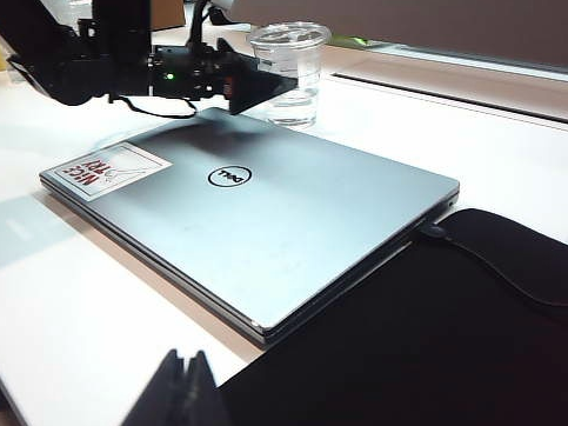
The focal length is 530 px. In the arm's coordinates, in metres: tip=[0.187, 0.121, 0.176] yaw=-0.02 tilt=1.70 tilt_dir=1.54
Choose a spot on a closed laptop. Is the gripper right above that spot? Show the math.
Closed laptop: at (256, 225)
Spot straight below the gripper: below the image
Gap right in the image ≈ 0.009 m
Gap up in the image ≈ 0.281 m
Image right, in the arm's axes = (cos(yaw), sin(yaw)) = (cos(-0.02), sin(-0.02)) = (1.000, -0.020)
Image up, in the arm's axes = (-sin(yaw), cos(yaw)) = (0.020, 1.000)
Move = gap right · image right + gap up · image up = 0.009 · (1.000, -0.020) + 0.281 · (0.020, 1.000) = (0.015, 0.281) m
New position = tip + move = (0.187, 0.121) + (0.015, 0.281) = (0.202, 0.402) m
Length of the move = √(0.015² + 0.281²) = 0.281 m
Lined up (within 0.02 m)? 0.281 ≥ 0.02, so no
